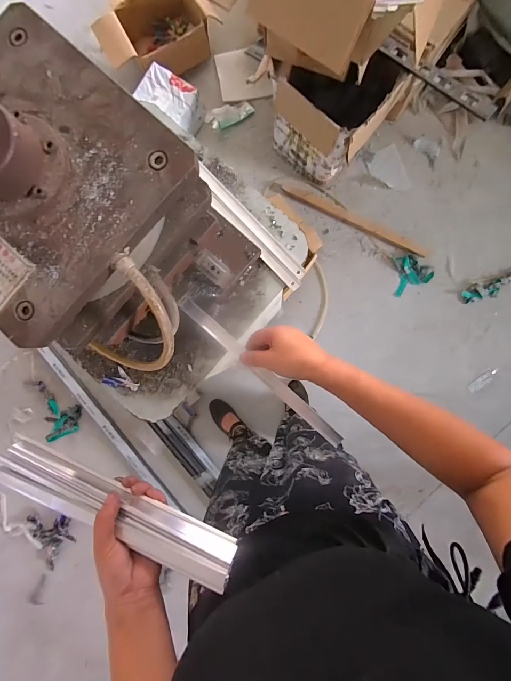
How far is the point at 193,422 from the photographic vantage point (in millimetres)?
1393

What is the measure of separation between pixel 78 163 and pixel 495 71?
1.787 meters

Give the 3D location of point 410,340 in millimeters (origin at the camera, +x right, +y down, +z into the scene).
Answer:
(685, -1, 1429)

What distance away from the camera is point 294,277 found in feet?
1.737

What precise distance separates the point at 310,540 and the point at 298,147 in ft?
4.414

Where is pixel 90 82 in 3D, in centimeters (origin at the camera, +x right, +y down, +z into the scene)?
(-14.1, -22.1, 27.6)

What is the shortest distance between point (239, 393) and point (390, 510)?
92.3 centimetres

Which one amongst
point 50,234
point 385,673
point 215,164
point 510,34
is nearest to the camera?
point 385,673

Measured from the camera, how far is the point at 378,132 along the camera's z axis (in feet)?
4.570

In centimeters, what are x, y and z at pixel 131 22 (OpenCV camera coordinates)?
(-49.7, -127.4, 129.4)

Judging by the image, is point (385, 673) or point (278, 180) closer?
point (385, 673)

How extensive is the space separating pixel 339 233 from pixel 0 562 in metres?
2.080

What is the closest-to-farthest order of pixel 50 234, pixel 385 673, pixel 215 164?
pixel 385 673
pixel 50 234
pixel 215 164

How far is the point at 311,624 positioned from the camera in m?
0.253

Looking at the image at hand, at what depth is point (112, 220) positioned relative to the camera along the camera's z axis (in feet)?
0.892

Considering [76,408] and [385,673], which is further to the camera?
[76,408]

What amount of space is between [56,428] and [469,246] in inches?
77.04

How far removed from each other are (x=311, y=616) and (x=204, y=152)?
62.8 cm

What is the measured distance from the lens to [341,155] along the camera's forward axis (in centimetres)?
118.6

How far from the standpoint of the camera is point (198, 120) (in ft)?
4.657

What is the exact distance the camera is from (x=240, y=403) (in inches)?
53.47

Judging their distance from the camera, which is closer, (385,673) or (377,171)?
(385,673)

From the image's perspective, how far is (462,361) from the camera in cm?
142.6
